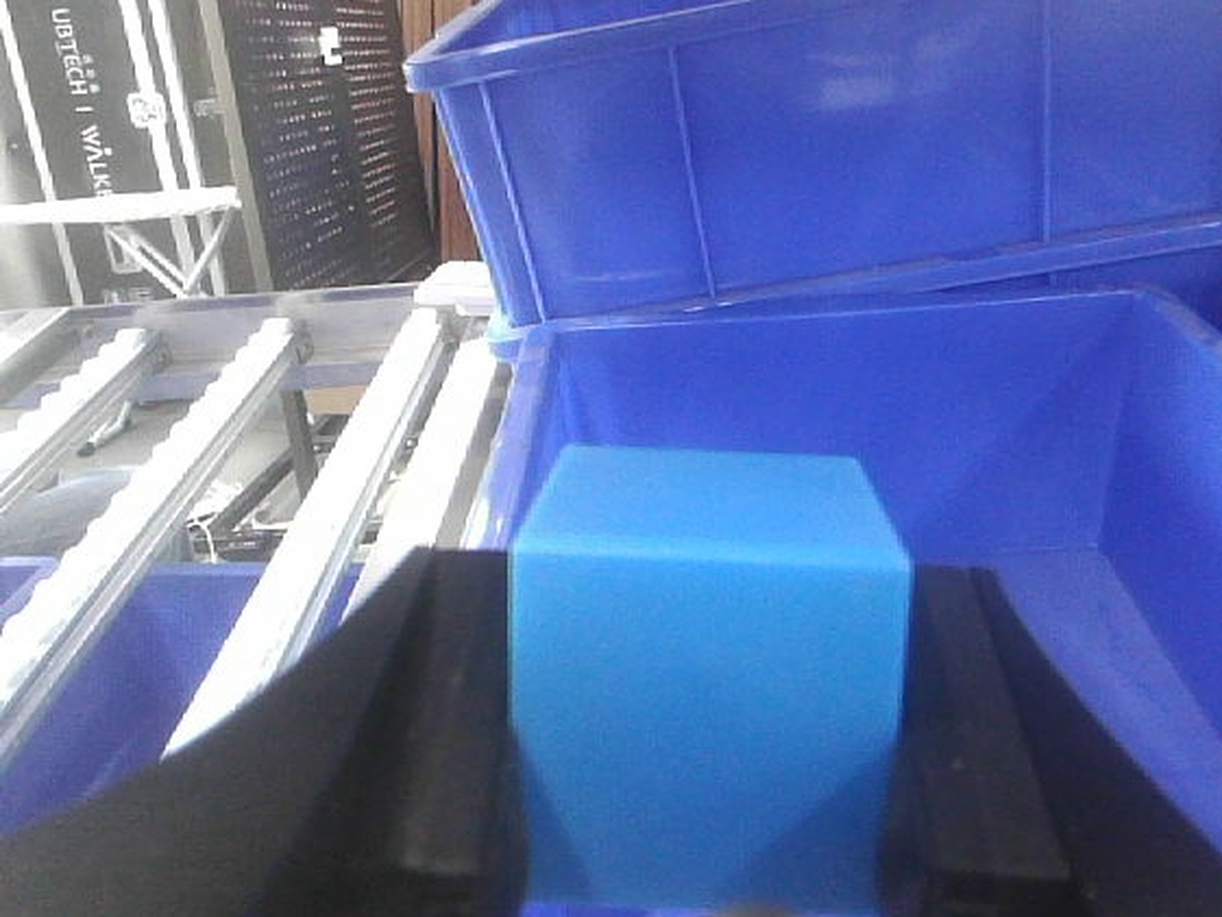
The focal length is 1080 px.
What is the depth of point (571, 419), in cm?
59.2
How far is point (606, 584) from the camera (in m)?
0.10
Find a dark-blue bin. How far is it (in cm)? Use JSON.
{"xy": [835, 103], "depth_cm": 56.4}
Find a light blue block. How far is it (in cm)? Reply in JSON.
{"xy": [713, 597], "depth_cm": 9.7}
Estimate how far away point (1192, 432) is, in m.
0.52
